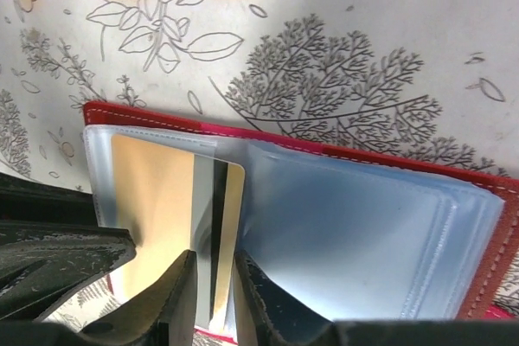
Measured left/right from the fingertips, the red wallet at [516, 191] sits 3.2 inches to the right.
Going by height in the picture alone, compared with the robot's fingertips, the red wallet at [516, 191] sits higher.
